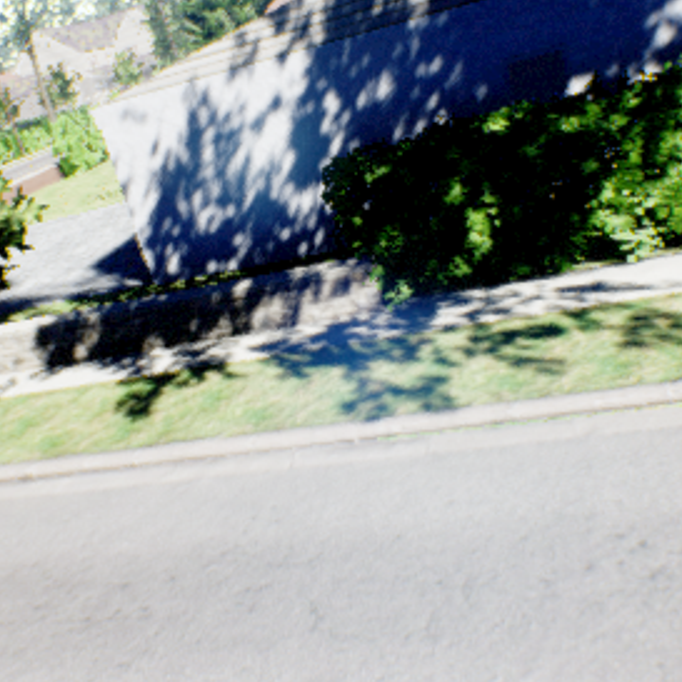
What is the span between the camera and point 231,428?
8.67 meters

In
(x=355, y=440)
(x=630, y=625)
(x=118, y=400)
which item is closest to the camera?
(x=630, y=625)

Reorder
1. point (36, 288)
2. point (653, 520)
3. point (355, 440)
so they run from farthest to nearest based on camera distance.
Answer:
point (36, 288), point (355, 440), point (653, 520)

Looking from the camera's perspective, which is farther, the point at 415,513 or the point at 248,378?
the point at 248,378

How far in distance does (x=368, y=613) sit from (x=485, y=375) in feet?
10.4

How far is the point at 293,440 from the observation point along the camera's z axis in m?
8.18

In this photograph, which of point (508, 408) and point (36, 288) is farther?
point (36, 288)

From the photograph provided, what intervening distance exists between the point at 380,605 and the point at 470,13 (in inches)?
372

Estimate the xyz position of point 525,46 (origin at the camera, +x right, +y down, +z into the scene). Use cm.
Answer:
(286, -462, 1212)

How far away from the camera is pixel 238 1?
2373 inches

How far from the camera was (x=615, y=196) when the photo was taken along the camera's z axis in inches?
384

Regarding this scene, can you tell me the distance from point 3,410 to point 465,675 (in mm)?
7914

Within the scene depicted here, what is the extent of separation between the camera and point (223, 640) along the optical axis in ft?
19.5

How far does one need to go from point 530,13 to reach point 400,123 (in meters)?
2.62

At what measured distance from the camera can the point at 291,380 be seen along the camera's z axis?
9371mm

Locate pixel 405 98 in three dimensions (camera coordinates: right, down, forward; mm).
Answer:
(1050, -4021, 12798)

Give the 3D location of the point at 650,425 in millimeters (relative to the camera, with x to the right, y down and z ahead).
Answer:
(2584, 664, 7008)

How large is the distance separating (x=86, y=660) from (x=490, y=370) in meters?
4.56

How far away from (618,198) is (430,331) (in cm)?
280

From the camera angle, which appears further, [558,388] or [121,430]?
[121,430]

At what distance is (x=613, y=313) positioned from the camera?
883 centimetres

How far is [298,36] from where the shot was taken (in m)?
12.7

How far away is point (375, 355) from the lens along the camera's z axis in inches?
370
